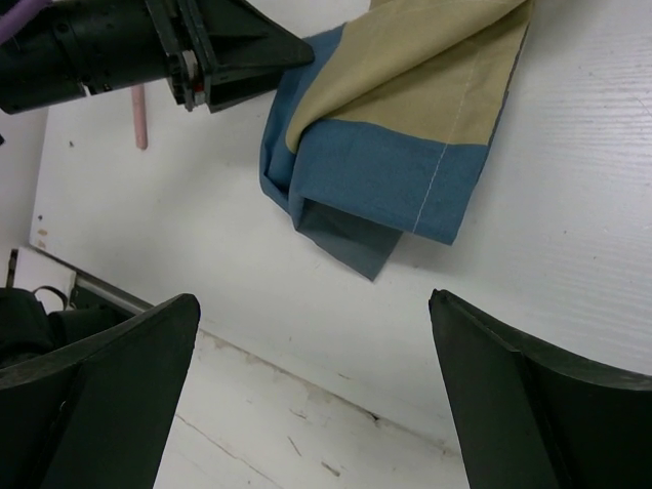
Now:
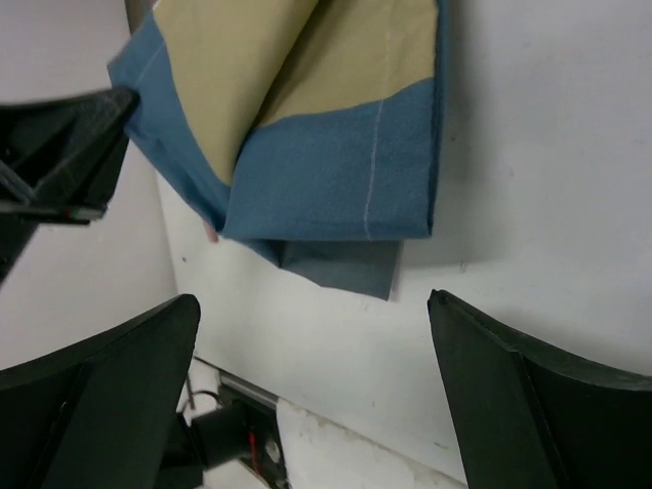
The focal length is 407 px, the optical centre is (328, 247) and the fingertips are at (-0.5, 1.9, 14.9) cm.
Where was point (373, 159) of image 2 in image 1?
[431, 181]
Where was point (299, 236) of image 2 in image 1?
[363, 214]
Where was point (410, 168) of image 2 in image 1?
[456, 197]
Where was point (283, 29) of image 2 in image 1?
[398, 66]
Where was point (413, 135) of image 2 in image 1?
[466, 177]
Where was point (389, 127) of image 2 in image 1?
[448, 165]
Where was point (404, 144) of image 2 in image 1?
[457, 180]
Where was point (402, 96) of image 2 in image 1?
[463, 148]
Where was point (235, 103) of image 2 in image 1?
[336, 94]
